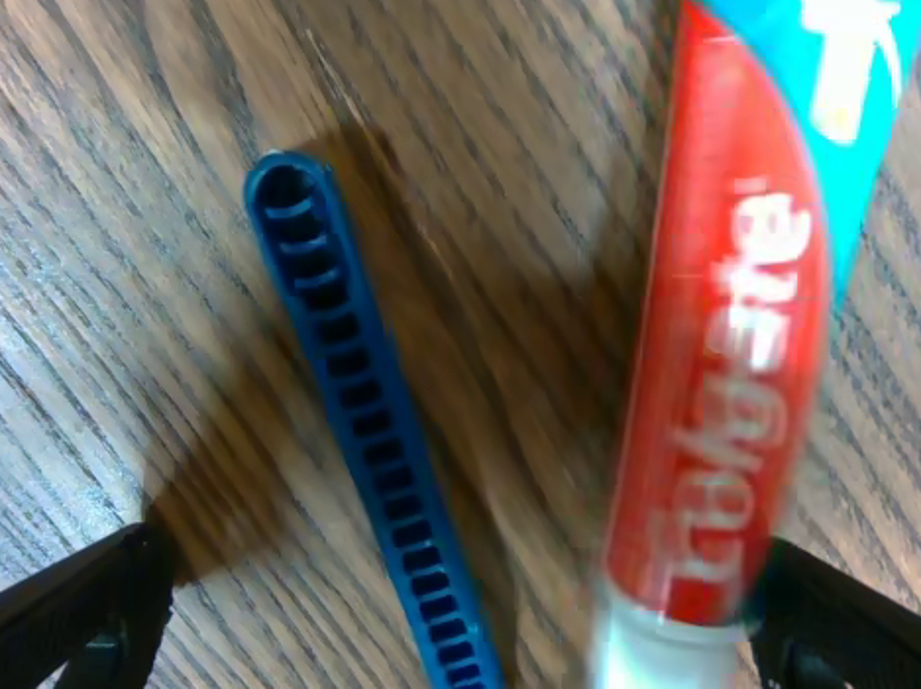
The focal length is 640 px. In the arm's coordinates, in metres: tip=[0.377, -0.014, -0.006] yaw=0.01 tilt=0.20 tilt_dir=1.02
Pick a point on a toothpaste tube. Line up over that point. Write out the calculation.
Toothpaste tube: pixel (737, 356)
Going straight down, the gripper lands at: (447, 562)
Gap right in the picture ≈ 0.033 m
Gap up in the picture ≈ 0.036 m
Picture right, in the arm's axes = (cos(yaw), sin(yaw)) = (cos(0.01), sin(0.01)) = (1.000, 0.010)
Picture up, in the arm's axes = (-sin(yaw), cos(yaw)) = (-0.010, 1.000)
Move = gap right × picture right + gap up × picture up = 0.033 × (1.000, 0.010) + 0.036 × (-0.010, 1.000) = (0.033, 0.036) m
New position = tip + move = (0.377, -0.014) + (0.033, 0.036) = (0.410, 0.022) m
Distance to move = √(0.033² + 0.036²) = 0.049 m
Already lined up (within 0.02 m)? 0.049 ≥ 0.02, so no
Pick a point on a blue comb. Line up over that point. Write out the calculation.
Blue comb: pixel (364, 444)
Going straight down, the gripper lands at: (447, 562)
Gap right in the picture ≈ -0.012 m
Gap up in the picture ≈ 0.022 m
Picture right, in the arm's axes = (cos(yaw), sin(yaw)) = (cos(0.01), sin(0.01)) = (1.000, 0.010)
Picture up, in the arm's axes = (-sin(yaw), cos(yaw)) = (-0.010, 1.000)
Move = gap right × picture right + gap up × picture up = -0.012 × (1.000, 0.010) + 0.022 × (-0.010, 1.000) = (-0.012, 0.022) m
New position = tip + move = (0.377, -0.014) + (-0.012, 0.022) = (0.365, 0.008) m
Distance to move = √((-0.012)² + 0.022²) = 0.025 m
Already lined up (within 0.02 m)? 0.025 ≥ 0.02, so no
